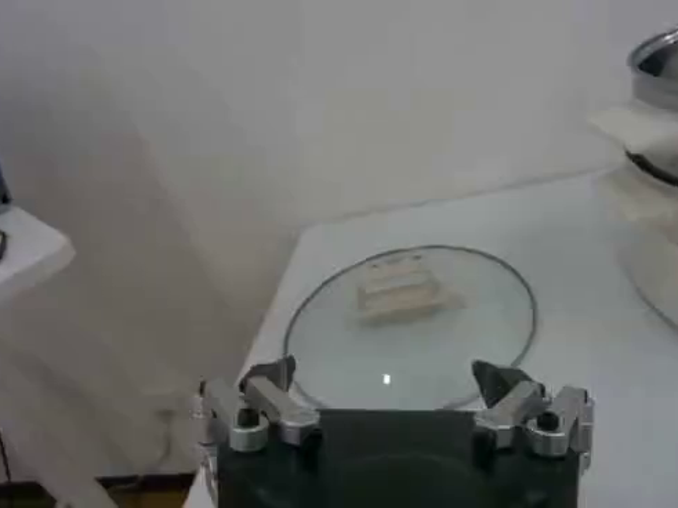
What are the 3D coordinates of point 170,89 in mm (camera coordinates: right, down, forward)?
(-265, -261, 732)

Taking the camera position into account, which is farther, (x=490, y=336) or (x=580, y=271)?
(x=580, y=271)

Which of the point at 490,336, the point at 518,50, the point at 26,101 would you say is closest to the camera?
the point at 490,336

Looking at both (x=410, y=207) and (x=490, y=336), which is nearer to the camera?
(x=490, y=336)

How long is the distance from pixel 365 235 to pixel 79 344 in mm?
820

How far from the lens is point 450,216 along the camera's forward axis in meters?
0.686

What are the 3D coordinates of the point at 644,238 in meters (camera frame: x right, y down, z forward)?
(0.275, -0.014, 0.394)

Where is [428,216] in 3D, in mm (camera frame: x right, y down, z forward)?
(141, -59, 708)

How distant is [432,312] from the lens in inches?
20.06

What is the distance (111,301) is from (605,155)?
3.280ft

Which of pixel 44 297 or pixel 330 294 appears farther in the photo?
pixel 44 297

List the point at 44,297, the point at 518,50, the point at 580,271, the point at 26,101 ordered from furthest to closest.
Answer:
1. the point at 44,297
2. the point at 26,101
3. the point at 518,50
4. the point at 580,271

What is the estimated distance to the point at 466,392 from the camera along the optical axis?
1.336 feet

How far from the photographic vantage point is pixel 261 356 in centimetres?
53.7

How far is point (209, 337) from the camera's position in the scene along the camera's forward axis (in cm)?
102.6

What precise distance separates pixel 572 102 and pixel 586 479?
1.662 ft

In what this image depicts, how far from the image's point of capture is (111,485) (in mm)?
1469

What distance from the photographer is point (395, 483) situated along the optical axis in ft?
0.350

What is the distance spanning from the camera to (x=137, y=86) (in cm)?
74.0

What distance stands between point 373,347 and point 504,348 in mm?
137

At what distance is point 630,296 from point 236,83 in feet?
1.976

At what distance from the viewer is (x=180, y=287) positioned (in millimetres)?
961

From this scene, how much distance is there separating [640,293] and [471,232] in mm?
236
